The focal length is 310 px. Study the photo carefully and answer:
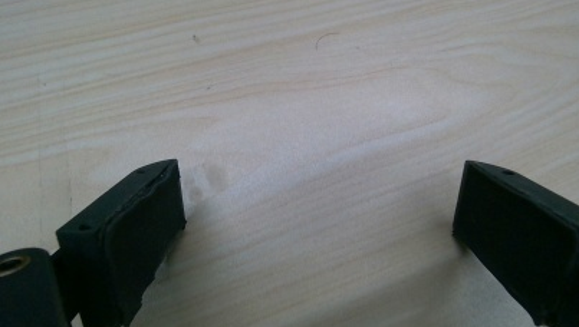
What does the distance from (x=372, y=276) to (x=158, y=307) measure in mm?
62

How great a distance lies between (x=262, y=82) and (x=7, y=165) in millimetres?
95

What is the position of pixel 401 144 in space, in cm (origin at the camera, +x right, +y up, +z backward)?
(4.0, 0.7, -11.2)

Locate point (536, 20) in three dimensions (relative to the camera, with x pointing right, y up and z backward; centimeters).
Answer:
(11.3, 6.6, -14.0)

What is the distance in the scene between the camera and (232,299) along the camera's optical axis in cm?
8.9

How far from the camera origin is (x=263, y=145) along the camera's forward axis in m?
0.112

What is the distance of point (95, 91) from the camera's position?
12.4 cm

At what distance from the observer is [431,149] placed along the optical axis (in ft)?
0.363

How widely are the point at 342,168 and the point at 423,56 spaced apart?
65mm

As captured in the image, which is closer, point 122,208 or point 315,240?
point 122,208

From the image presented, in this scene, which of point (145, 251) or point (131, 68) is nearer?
point (145, 251)

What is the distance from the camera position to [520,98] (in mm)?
120

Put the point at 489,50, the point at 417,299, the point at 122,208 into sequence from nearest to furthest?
the point at 122,208
the point at 417,299
the point at 489,50

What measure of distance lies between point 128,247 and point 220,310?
1.42 inches

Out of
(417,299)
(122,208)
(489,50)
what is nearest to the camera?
(122,208)

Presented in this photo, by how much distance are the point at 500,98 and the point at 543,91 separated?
0.019 meters

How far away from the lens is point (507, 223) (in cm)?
6.9

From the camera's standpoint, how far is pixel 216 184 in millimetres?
105

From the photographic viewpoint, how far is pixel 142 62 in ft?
0.430

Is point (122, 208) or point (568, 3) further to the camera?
point (568, 3)

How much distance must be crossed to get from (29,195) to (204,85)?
71 mm

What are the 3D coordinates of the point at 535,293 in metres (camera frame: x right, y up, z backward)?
(0.050, -0.027, -0.063)

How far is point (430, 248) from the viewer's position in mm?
95
